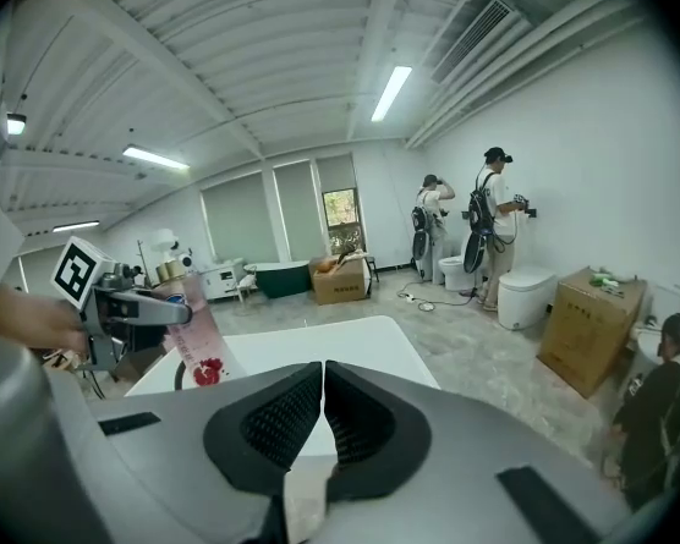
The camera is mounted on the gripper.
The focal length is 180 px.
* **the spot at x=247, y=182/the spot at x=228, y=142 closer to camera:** The spot at x=228, y=142
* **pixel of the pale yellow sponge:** Pale yellow sponge not found
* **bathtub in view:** True
